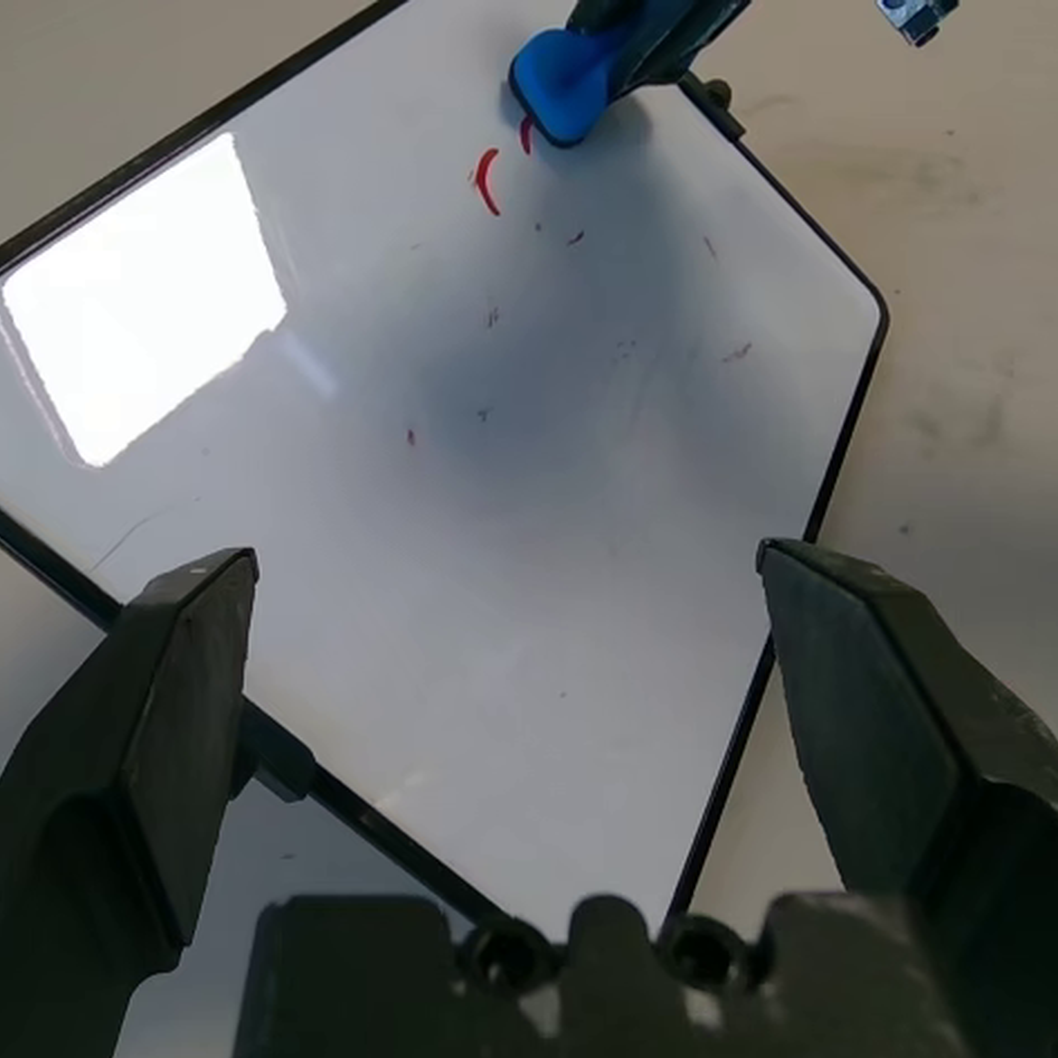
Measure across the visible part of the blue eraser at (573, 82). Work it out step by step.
Real span ≈ 3.1 cm
Edge pixels: (513, 67), (609, 91)
Span in the image = √((609 - 513)² + (91 - 67)²) = 99 px
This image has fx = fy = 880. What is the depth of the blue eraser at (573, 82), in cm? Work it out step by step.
Distance = focal length · real span / span in the image = 880 · 3.1 / 99 = 27.6 cm
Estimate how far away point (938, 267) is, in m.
0.352
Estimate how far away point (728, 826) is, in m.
0.207
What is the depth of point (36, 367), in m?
0.168
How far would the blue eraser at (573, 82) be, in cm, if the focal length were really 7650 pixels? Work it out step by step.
Distance = focal length · real span / span in the image = 7650 · 3.1 / 99 = 239.5 cm
